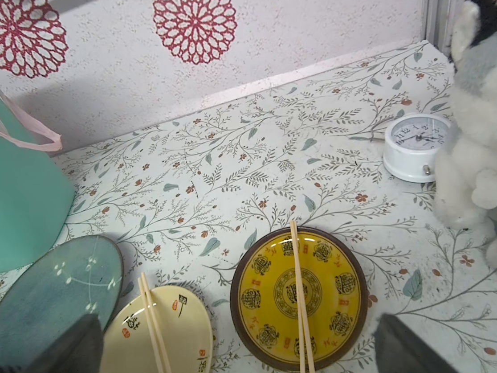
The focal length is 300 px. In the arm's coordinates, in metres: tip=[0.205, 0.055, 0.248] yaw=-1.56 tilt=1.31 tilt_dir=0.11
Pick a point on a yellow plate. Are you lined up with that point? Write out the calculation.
Yellow plate: pixel (260, 299)
Where the gripper would land, going straight down: below the picture
Error right in the picture: about -0.062 m
Error up in the picture: about 0.124 m
Picture right, in the arm's axes = (cos(yaw), sin(yaw)) = (cos(-1.56), sin(-1.56)) = (0.011, -1.000)
Picture up, in the arm's axes = (-sin(yaw), cos(yaw)) = (1.000, 0.011)
Move = error right * picture right + error up * picture up = -0.062 * (0.011, -1.000) + 0.124 * (1.000, 0.011) = (0.123, 0.063) m
New position = tip + move = (0.205, 0.055) + (0.123, 0.063) = (0.328, 0.118) m
Length of the move = sqrt(0.123^2 + 0.063^2) = 0.138 m
Lined up (within 0.02 m)? 0.138 >= 0.02, so no
